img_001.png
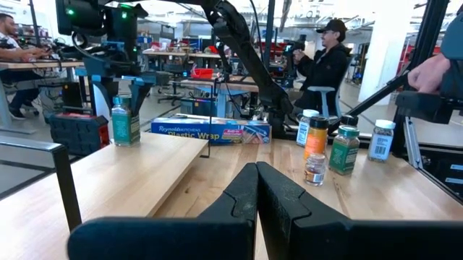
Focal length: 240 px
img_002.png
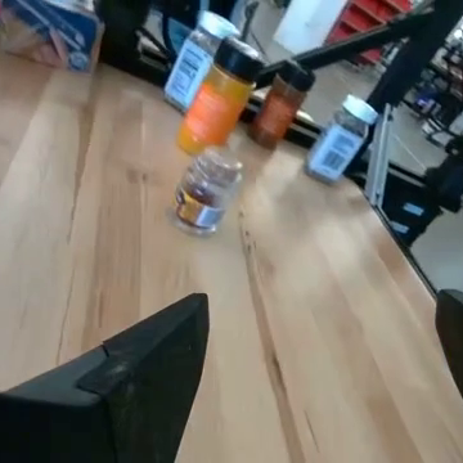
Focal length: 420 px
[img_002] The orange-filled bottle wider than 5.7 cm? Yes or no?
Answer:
No
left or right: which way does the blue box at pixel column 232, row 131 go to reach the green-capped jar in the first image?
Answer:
right
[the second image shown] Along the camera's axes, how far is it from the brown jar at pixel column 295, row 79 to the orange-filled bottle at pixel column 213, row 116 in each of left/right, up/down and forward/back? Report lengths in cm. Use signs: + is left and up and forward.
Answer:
[8.2, -7.3, -10.0]
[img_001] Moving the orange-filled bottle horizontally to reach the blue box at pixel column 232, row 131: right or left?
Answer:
left
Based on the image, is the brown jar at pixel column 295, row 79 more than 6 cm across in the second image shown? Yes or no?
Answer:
No
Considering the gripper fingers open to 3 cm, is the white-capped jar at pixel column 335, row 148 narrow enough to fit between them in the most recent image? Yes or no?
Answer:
No
